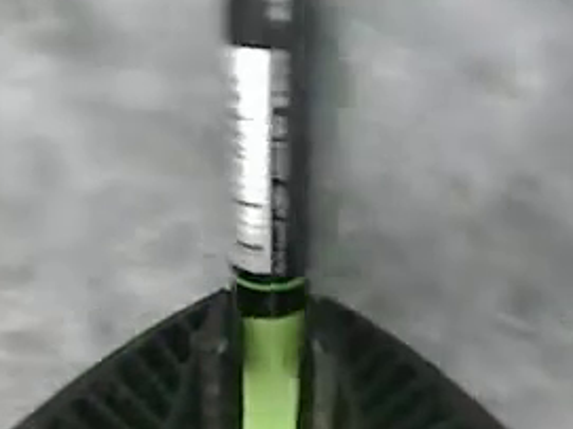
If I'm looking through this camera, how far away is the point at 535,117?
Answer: 4.8 inches.
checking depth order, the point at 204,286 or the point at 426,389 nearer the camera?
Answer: The point at 426,389.
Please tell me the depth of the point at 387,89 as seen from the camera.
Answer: 4.8 inches.
